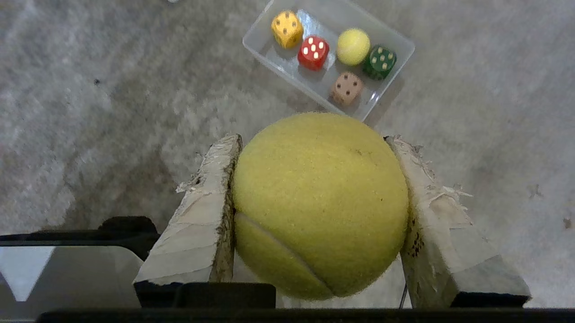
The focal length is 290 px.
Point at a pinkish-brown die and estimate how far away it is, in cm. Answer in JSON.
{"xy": [348, 85], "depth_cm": 52.7}
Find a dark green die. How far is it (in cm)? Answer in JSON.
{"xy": [378, 63], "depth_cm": 52.7}
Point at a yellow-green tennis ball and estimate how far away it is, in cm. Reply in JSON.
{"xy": [354, 45], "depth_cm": 52.3}
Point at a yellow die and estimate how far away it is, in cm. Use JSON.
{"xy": [286, 24], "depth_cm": 53.8}
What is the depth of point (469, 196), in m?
0.560
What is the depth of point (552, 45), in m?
0.570
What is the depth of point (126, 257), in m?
0.341
